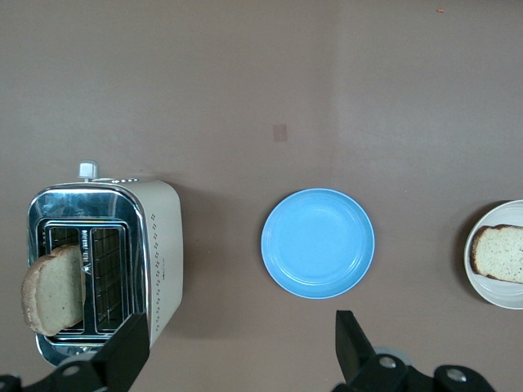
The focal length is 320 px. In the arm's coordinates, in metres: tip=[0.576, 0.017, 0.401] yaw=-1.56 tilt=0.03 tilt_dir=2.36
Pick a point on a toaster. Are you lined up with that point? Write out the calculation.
Toaster: pixel (107, 266)
Where the gripper would land: (263, 208)
Gap right in the image ~ -0.208 m
Gap up in the image ~ -0.052 m
Image right, in the arm's axes = (cos(yaw), sin(yaw)) = (cos(-1.56), sin(-1.56)) = (0.011, -1.000)
Image up, in the arm's axes = (-sin(yaw), cos(yaw)) = (1.000, 0.011)
Move = gap right * image right + gap up * image up = -0.208 * (0.011, -1.000) + (-0.052) * (1.000, 0.011) = (-0.054, 0.207) m
New position = tip + move = (0.576, 0.017) + (-0.054, 0.207) = (0.522, 0.224) m
Distance to move = sqrt((-0.054)**2 + 0.207**2) = 0.214 m
Lined up (within 0.02 m)? 0.214 >= 0.02, so no
